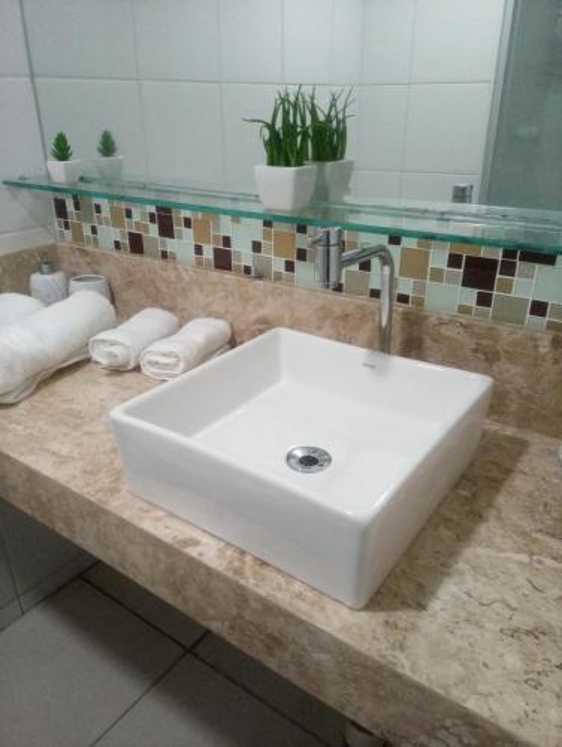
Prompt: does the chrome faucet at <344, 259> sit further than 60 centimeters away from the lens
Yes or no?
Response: Yes

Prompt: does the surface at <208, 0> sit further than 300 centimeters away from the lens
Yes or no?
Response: No

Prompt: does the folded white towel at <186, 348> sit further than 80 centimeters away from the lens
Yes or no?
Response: Yes

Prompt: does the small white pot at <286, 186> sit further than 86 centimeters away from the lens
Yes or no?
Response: Yes

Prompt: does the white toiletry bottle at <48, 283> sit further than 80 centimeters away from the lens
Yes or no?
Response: Yes

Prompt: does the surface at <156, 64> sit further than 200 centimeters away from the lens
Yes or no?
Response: No

